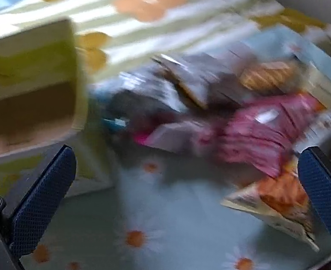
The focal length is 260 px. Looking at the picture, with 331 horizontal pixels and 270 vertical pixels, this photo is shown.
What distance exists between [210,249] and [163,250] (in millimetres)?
54

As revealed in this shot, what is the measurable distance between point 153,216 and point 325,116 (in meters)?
0.257

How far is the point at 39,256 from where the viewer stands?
0.306 metres

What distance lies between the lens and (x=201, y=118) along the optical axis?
341 millimetres

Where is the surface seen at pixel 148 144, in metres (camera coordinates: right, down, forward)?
(-0.022, 0.012, 0.347)

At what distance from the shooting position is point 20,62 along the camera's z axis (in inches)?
15.51

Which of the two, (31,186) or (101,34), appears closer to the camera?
(31,186)

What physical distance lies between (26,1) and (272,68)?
1.239 meters

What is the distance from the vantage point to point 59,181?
0.107 metres

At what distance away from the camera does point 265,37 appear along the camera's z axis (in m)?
0.520

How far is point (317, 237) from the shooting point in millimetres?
257

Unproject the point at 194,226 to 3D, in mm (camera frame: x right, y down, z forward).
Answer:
(34, 113, 309)

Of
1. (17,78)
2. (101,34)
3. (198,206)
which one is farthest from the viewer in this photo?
(101,34)

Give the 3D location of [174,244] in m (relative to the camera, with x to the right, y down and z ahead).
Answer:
(0.008, 0.134, 0.299)

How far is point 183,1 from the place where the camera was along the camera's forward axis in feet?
3.100

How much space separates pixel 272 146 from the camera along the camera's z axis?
0.943 feet

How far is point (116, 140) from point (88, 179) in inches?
3.62

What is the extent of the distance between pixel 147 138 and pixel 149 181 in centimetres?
5.9

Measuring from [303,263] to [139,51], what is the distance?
74.0cm

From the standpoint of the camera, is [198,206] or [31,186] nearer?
[31,186]

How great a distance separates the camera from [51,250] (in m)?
0.309

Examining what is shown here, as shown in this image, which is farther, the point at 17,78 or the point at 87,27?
the point at 87,27

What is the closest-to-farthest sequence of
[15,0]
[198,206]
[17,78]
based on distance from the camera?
[198,206]
[17,78]
[15,0]
